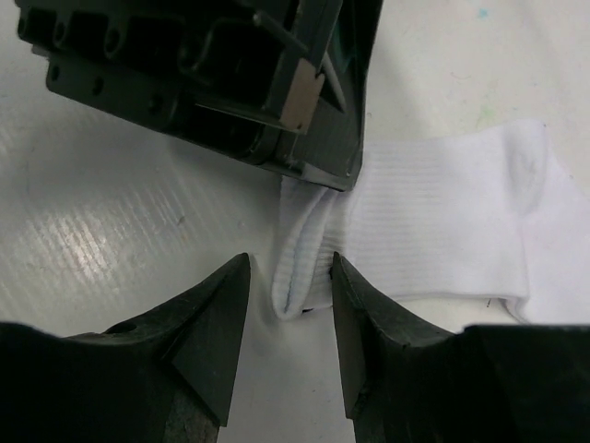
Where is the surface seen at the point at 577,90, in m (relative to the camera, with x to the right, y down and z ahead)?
(0.159, -0.075, 0.207)

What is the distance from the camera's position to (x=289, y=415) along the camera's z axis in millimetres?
153

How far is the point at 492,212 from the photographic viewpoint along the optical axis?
17.7 cm

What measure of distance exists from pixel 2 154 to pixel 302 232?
0.387 feet

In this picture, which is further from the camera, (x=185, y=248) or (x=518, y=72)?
(x=518, y=72)

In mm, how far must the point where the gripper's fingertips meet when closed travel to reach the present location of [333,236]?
22

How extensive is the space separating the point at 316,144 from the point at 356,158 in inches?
1.50

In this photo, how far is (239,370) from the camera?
149 millimetres

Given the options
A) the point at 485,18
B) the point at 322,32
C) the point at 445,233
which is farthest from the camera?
the point at 485,18

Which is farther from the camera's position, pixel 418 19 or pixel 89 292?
pixel 418 19

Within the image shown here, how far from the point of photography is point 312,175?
4.00 inches

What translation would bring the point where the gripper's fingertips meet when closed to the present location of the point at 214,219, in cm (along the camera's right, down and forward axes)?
(-3.2, -1.9, 0.3)

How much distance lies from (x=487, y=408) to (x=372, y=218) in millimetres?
134

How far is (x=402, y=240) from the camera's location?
165 mm

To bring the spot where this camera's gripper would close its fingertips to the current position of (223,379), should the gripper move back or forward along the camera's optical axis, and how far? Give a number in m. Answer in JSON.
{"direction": "back", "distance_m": 0.045}

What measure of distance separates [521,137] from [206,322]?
182 mm

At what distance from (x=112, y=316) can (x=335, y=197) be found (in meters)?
0.101

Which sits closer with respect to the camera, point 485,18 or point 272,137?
point 272,137

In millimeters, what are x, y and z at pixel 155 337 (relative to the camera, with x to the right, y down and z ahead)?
(-27, 22, 67)

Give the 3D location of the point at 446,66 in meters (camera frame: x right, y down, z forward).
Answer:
(0.075, -0.079, 0.187)

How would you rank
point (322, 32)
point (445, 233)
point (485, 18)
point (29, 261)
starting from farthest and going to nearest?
point (485, 18)
point (445, 233)
point (29, 261)
point (322, 32)

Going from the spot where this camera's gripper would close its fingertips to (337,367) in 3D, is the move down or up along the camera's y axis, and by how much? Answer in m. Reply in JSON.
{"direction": "down", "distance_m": 0.047}

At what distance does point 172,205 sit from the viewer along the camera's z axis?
0.148m

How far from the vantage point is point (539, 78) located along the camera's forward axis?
0.660 ft

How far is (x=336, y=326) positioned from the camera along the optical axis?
12.4cm

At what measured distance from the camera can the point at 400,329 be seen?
7.5 cm

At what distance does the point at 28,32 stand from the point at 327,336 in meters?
0.142
